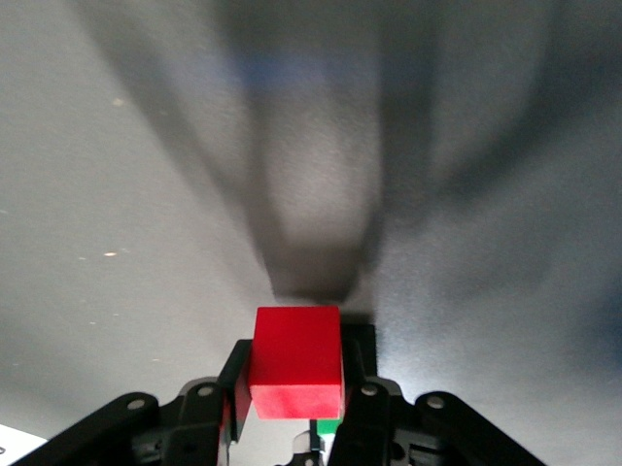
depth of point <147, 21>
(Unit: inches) Looks like 3.5 in.
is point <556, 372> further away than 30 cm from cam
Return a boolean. false
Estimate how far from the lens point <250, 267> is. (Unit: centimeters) Looks like 16.0 cm.
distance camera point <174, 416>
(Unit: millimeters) Its depth is about 110 mm.
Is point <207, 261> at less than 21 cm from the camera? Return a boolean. true
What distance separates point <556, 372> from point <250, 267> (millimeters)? About 198 mm.
